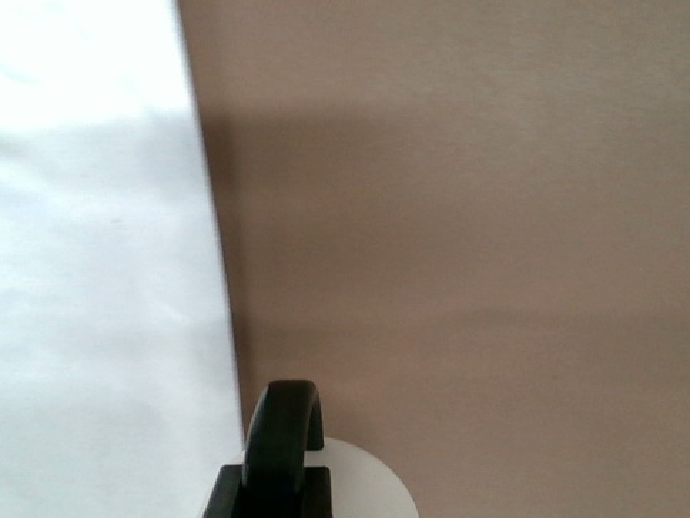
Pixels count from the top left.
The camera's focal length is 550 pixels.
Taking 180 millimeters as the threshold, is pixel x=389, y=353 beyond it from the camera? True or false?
true

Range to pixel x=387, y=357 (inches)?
10.3 inches

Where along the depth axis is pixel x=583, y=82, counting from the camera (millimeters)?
229 millimeters

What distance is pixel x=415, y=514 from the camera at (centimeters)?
18.3 centimeters

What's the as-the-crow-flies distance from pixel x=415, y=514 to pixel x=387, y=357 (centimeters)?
8.8 centimeters

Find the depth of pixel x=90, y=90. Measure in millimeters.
235 millimeters

